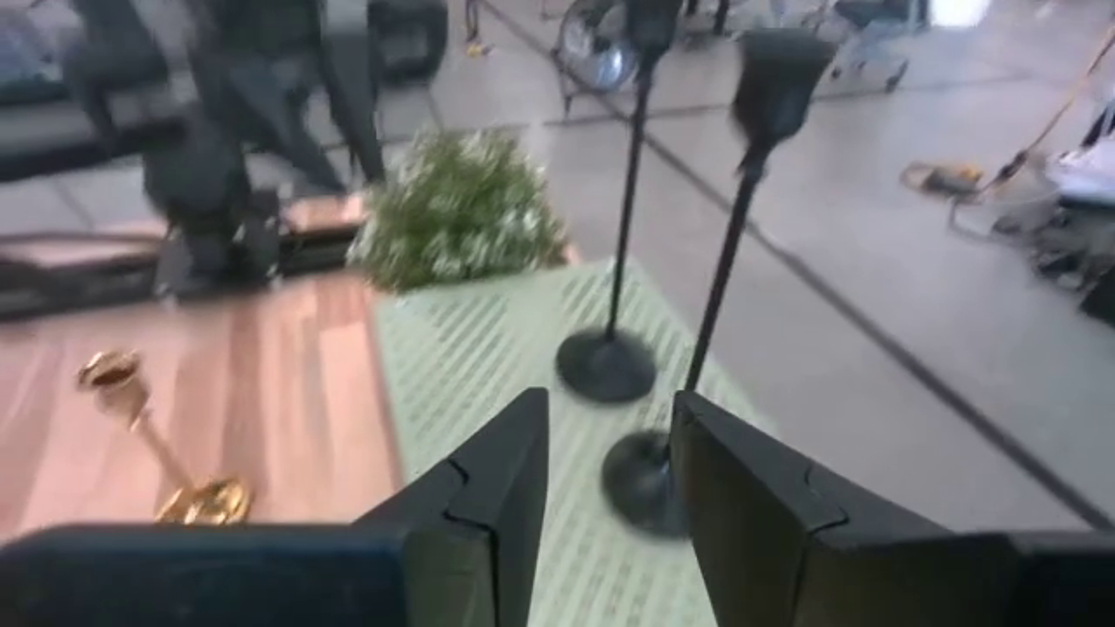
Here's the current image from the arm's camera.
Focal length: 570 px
Measured side to side, is the small green potted plant larger than 0.27m? (yes/no)
No.
how far is it the shiny gold candle stick holder near (211, 504) to the small green potted plant near (462, 225)
0.285m.
